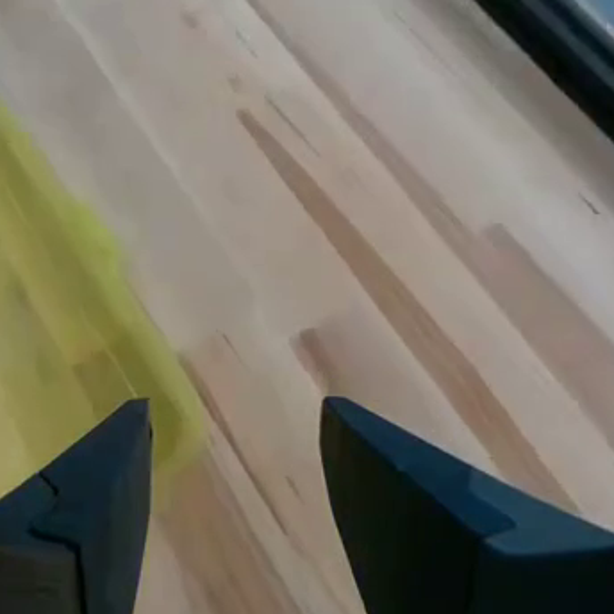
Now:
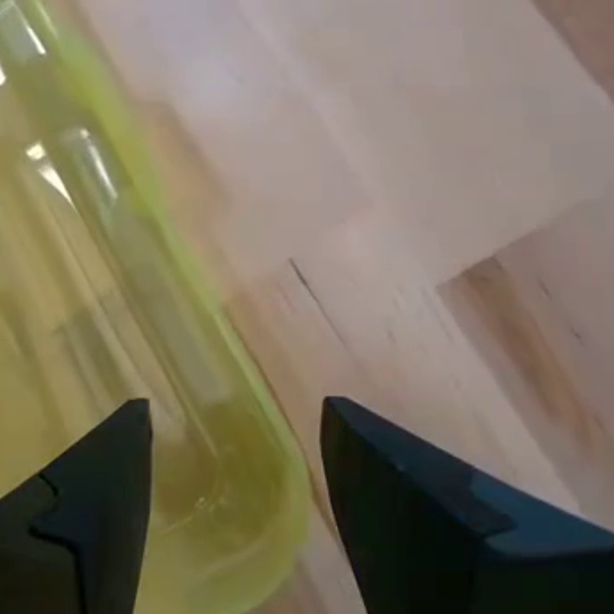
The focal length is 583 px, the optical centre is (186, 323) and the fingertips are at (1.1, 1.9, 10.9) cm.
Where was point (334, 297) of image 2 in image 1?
[244, 352]
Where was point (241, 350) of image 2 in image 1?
[193, 387]
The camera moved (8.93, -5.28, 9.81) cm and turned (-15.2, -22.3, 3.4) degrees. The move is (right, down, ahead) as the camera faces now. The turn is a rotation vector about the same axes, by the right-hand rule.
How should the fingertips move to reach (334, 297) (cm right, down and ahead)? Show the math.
In image 1: (244, 352)
Lens distortion: small
Corrected for the turn = (244, 352) rotated by (15.2, 22.3, -3.4) degrees = (499, 175)
Shift in x = 499 - 334 = 165 px
Pixels from centre = 499 - 186 = 313 px
Depth = (focal length · move right - pixels from centre · move ahead) / shift = (583 · 8.93 - 313 · 9.81) / 165 = (5206.19 - 3070.53) / 165 = 2135.66 / 165 = 12.9 cm
Right of the camera = (x - centre x) · depth / focal length = (334 - 186) · 12.9 / 583 = 3.3 cm
Down from the camera = (y - centre y) · depth / focal length = (297 - 323) · 12.9 / 583 = -0.6 cm
From the fingertips = (right, down, depth) - fingertips = (3.3, -0.6, 12.9) - (1.1, 1.9, 10.9) = (2.2, -2.5, 2.0) cm
Would closing now pinch that exact spot? no
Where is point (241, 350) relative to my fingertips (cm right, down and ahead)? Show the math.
In image 1: (193, 387)
Lens distortion: small
Corrected for the turn = (193, 387) rotated by (15.2, 22.3, -3.4) degrees = (435, 220)
Shift in x = 435 - 241 = 194 px
Pixels from centre = 435 - 186 = 249 px
Depth = (focal length · move right - pixels from centre · move ahead) / shift = (583 · 8.93 - 249 · 9.81) / 194 = (5206.19 - 2442.69) / 194 = 2763.5 / 194 = 14.2 cm
Right of the camera = (x - centre x) · depth / focal length = (241 - 186) · 14.2 / 583 = 1.3 cm
Down from the camera = (y - centre y) · depth / focal length = (350 - 323) · 14.2 / 583 = 0.7 cm
From the fingertips = (right, down, depth) - fingertips = (1.3, 0.7, 14.2) - (1.1, 1.9, 10.9) = (0.2, -1.2, 3.3) cm
Would closing now pinch that exact spot? no
